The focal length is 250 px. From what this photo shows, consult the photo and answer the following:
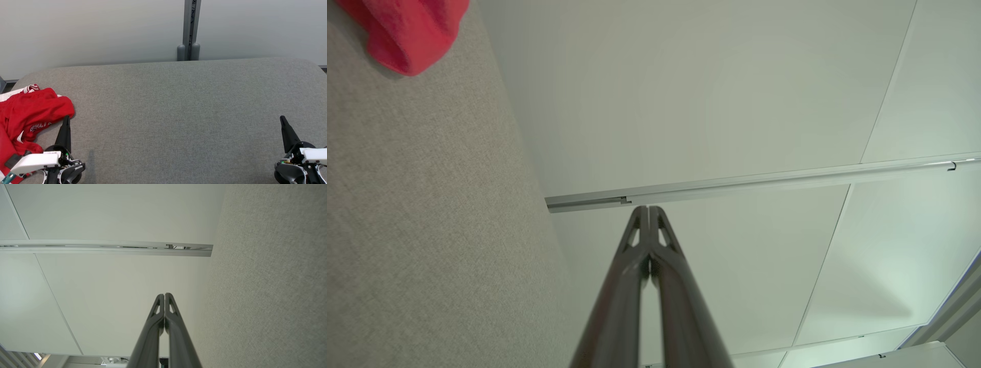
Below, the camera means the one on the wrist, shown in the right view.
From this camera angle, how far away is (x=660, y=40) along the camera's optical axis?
1.806ft

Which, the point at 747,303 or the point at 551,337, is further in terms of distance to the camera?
the point at 747,303

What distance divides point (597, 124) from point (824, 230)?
0.902m

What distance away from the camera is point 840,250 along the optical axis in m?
1.000

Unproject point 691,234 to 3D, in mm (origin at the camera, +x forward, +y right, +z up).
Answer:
(874, 129, -135)

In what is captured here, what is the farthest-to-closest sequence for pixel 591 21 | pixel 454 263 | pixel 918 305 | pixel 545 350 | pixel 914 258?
pixel 918 305, pixel 914 258, pixel 591 21, pixel 545 350, pixel 454 263

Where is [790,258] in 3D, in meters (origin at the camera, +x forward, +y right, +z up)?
(0.997, 0.548, -0.256)

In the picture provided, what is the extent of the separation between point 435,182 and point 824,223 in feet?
3.555

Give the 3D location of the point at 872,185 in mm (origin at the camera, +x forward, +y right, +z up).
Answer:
(832, 751, 36)

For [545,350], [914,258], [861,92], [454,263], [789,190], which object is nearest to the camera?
[454,263]

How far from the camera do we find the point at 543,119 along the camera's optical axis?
613mm

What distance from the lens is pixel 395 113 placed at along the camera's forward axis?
157mm

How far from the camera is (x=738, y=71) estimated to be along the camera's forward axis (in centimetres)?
60.4

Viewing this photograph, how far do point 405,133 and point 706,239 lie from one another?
2.751ft

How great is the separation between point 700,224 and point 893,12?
29.17 inches

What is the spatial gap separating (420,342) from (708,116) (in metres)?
0.658

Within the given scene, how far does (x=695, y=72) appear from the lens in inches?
23.41

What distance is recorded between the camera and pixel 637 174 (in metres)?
0.726

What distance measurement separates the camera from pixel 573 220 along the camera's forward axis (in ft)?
2.594

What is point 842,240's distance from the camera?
3.171 feet

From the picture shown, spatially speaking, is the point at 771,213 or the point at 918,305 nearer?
the point at 771,213

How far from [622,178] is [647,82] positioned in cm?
27.0

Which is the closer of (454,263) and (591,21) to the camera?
(454,263)
